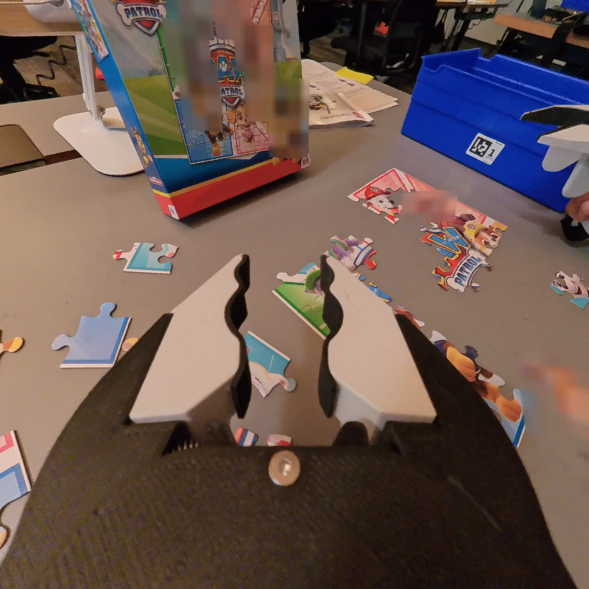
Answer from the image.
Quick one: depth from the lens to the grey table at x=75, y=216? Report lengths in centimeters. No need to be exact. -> about 25 cm
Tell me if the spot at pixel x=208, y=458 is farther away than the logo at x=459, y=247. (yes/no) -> no
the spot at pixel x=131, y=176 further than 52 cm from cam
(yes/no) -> no
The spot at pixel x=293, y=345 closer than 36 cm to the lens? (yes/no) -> yes
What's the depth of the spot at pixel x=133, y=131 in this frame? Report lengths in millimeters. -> about 211 mm
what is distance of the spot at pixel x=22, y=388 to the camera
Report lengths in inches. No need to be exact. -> about 6 in
